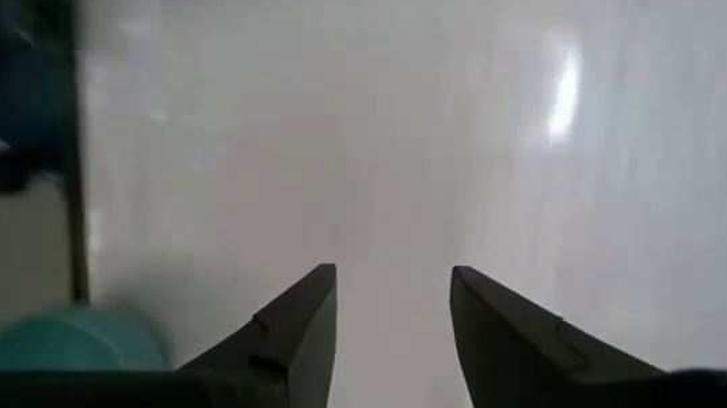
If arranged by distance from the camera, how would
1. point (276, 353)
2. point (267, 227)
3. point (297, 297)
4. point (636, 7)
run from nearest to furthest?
point (276, 353) < point (297, 297) < point (636, 7) < point (267, 227)

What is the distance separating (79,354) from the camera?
0.358 metres

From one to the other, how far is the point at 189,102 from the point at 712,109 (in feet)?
1.263

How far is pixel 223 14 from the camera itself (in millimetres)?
345

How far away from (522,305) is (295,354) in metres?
0.042

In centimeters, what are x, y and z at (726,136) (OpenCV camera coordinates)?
(24.3, -4.5, 29.9)

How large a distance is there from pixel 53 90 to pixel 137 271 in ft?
0.590

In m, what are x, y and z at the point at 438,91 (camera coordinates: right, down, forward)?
(0.055, -0.083, 0.327)

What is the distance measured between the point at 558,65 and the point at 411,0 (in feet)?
0.372

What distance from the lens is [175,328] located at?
0.398 m

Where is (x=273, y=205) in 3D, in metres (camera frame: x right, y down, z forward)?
(-0.075, 0.001, 0.363)

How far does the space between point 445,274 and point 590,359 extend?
290mm

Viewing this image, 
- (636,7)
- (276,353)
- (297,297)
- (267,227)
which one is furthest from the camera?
(267,227)

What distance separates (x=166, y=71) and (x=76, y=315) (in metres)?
0.215

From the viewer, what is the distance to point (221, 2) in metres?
0.343

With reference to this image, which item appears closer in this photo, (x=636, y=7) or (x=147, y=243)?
(x=636, y=7)

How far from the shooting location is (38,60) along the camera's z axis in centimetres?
38.1

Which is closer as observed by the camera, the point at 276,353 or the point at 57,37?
the point at 276,353

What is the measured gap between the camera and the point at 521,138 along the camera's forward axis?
12.67 inches

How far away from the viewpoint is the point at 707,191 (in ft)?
1.002

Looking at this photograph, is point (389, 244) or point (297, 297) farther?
point (389, 244)

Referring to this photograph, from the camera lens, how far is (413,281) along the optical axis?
352 millimetres

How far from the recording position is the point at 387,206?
34.7 cm
